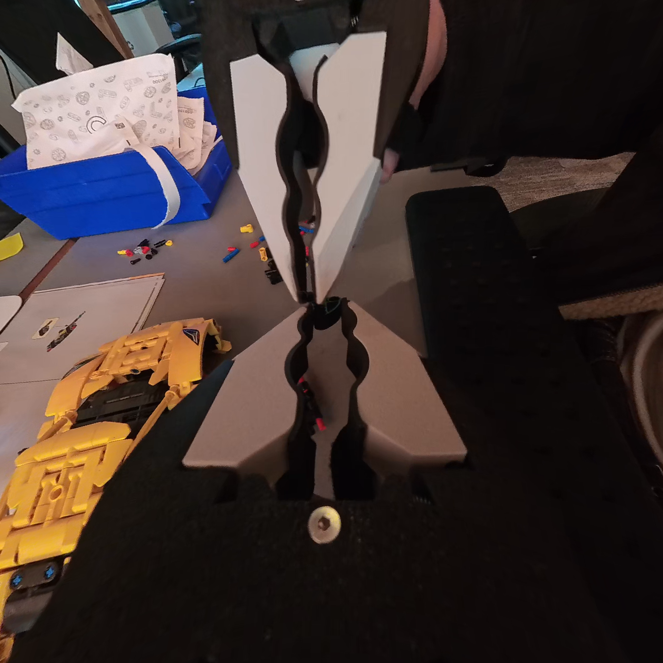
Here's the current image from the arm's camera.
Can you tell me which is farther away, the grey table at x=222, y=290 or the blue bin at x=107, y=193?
The blue bin lies farther out.
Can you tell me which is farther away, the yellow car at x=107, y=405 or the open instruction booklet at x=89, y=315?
The open instruction booklet lies farther out.
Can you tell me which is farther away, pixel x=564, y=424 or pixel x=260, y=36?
Pixel x=564, y=424 lies farther out.
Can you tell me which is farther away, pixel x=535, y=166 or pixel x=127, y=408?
Pixel x=535, y=166 lies farther out.
